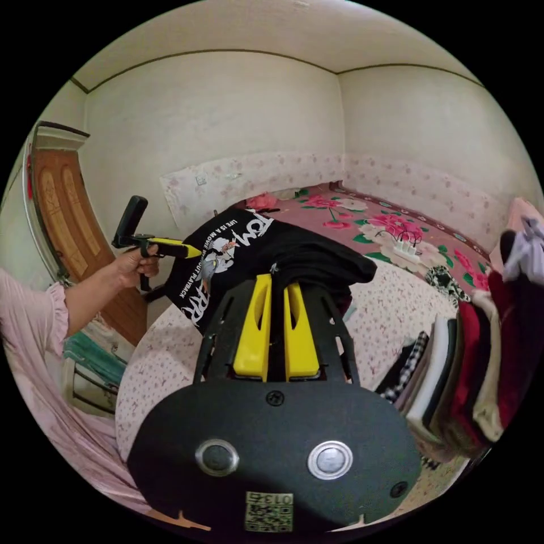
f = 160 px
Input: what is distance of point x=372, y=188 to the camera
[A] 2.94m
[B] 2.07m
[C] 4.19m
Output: [B]
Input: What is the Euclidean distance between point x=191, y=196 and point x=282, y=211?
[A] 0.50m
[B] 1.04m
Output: [B]
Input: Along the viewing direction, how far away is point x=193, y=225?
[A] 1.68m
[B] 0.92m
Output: [A]
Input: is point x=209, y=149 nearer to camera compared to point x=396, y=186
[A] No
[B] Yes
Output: [B]
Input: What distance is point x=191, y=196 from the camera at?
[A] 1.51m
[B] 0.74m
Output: [A]
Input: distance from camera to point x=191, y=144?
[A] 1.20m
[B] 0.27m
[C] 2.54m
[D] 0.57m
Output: [A]
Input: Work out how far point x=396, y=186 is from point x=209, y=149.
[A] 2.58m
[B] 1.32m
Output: [A]
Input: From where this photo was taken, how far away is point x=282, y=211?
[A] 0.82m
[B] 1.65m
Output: [B]
